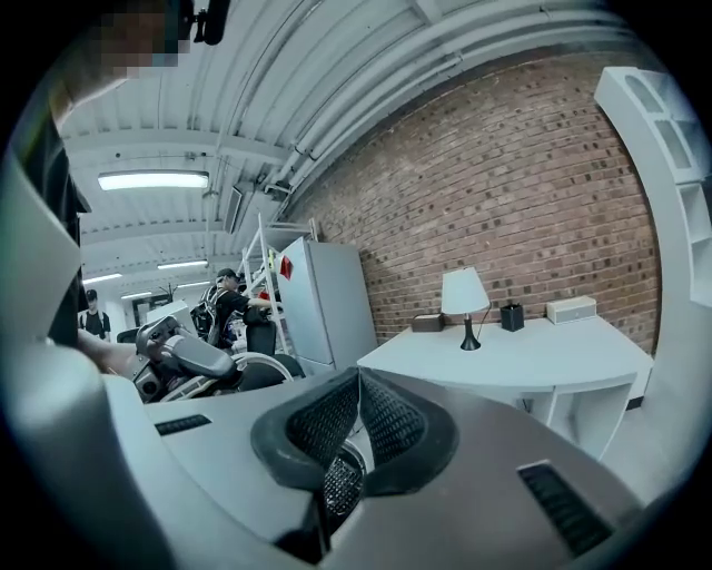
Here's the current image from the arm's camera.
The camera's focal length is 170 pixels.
sensor-to-surface at (258,283) distance (feet) = 5.5
the surface at (371,271)-the surface at (461,160) closer to camera = surface at (461,160)
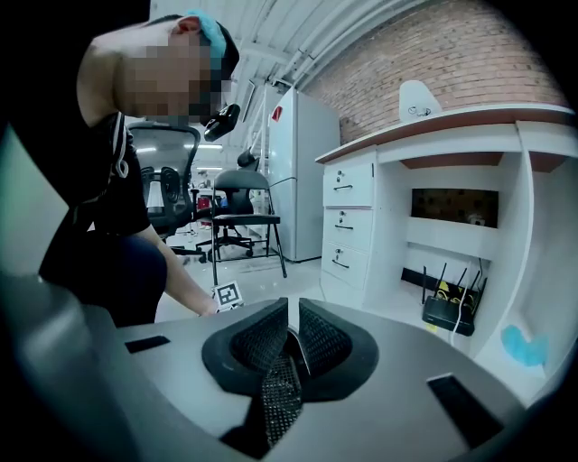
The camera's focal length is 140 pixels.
sensor-to-surface at (191,272) distance (feet) = 2.9
the surface at (360,114)-the surface at (231,148) closer to camera = surface at (360,114)
